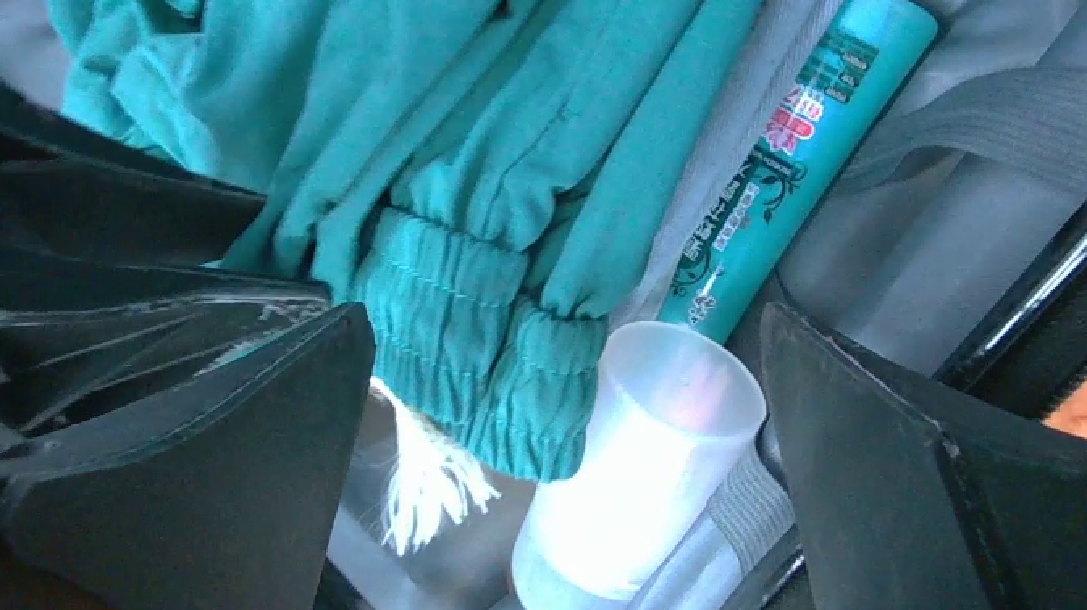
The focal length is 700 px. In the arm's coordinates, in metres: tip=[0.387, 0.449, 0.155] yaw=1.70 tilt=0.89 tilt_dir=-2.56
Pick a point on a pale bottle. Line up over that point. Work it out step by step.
Pale bottle: pixel (632, 467)
Going straight down, the gripper lands at: (583, 303)
Offset right in the image: about 0.007 m
Offset up in the image: about -0.045 m
Image right, in the arm's axes = (cos(yaw), sin(yaw)) = (cos(1.70), sin(1.70)) = (-0.129, 0.992)
Image up, in the arm's axes = (-sin(yaw), cos(yaw)) = (-0.992, -0.129)
Move = offset right * image right + offset up * image up = 0.007 * (-0.129, 0.992) + (-0.045) * (-0.992, -0.129) = (0.044, 0.013) m
Target = tip + move = (0.387, 0.449) + (0.044, 0.013) = (0.431, 0.462) m
Distance to move = sqrt(0.044^2 + 0.013^2) = 0.046 m
Lined up already (within 0.02 m)? 0.046 >= 0.02, so no
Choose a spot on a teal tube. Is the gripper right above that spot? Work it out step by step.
Teal tube: pixel (793, 160)
Going straight down, the gripper lands at: (583, 303)
Offset right in the image: about 0.038 m
Offset up in the image: about 0.034 m
Image right, in the arm's axes = (cos(yaw), sin(yaw)) = (cos(1.70), sin(1.70)) = (-0.129, 0.992)
Image up, in the arm's axes = (-sin(yaw), cos(yaw)) = (-0.992, -0.129)
Move = offset right * image right + offset up * image up = 0.038 * (-0.129, 0.992) + 0.034 * (-0.992, -0.129) = (-0.039, 0.033) m
Target = tip + move = (0.387, 0.449) + (-0.039, 0.033) = (0.348, 0.482) m
Distance to move = sqrt((-0.039)^2 + 0.033^2) = 0.051 m
Lined up (within 0.02 m)? 0.051 >= 0.02, so no
